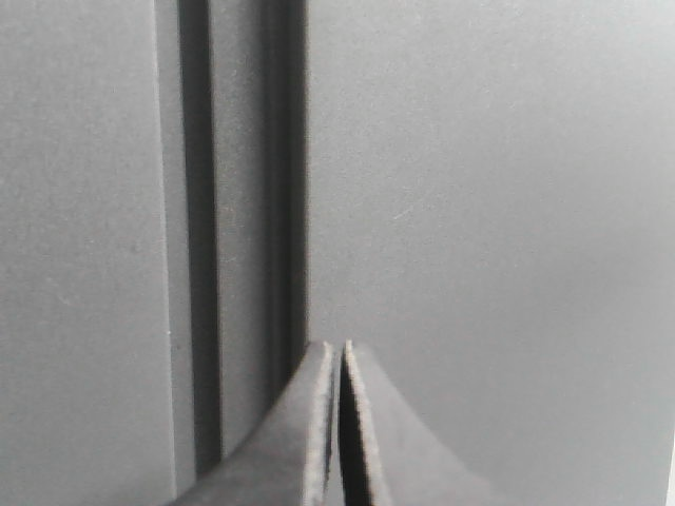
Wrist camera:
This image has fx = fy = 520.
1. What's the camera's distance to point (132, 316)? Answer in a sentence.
The camera is 15.3 centimetres from point (132, 316).
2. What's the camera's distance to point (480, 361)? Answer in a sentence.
The camera is 25.1 centimetres from point (480, 361).
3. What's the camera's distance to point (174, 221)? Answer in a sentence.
The camera is 16.0 centimetres from point (174, 221).
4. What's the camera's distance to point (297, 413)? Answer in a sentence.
The camera is 8.1 centimetres from point (297, 413).
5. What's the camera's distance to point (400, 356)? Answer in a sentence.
The camera is 21.8 centimetres from point (400, 356).
